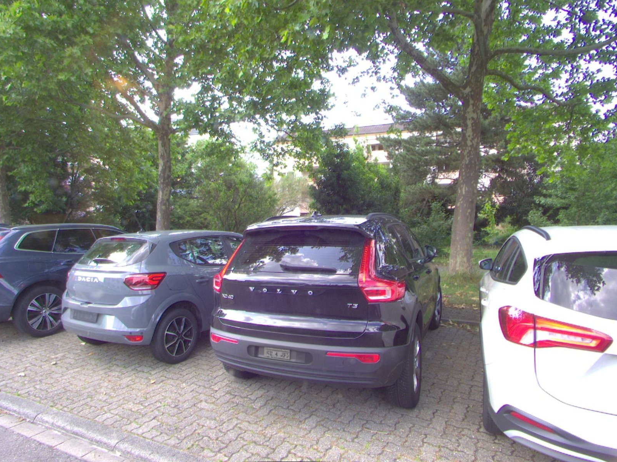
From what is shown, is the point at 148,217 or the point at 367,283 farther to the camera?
the point at 148,217

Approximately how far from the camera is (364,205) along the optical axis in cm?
1727

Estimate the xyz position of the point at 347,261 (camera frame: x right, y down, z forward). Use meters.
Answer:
(0.29, 0.22, 2.83)

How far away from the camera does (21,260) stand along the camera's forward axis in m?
5.18

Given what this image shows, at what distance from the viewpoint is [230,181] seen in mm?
36649

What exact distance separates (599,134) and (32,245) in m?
14.8

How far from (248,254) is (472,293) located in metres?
6.08

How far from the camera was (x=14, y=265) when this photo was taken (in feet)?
16.6

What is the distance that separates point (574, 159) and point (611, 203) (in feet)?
18.7

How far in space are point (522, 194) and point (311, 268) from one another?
26220 millimetres

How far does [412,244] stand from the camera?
13.8 feet

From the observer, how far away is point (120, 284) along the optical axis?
158 inches

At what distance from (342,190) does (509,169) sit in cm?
1410

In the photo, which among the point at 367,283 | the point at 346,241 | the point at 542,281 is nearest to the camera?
the point at 542,281

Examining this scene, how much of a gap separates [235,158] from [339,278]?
48.2 feet

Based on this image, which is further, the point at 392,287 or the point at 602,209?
the point at 602,209

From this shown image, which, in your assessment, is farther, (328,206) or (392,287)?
(328,206)

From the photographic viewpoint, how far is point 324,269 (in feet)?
9.27

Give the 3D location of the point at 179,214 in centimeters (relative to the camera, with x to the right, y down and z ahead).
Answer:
(-1162, -147, 3349)

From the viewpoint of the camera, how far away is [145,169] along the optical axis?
757 inches

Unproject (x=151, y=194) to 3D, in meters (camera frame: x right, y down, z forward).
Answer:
(-14.09, -3.14, 33.26)

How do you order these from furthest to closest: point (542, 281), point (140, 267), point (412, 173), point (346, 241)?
point (412, 173), point (140, 267), point (346, 241), point (542, 281)

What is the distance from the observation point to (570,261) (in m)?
2.29
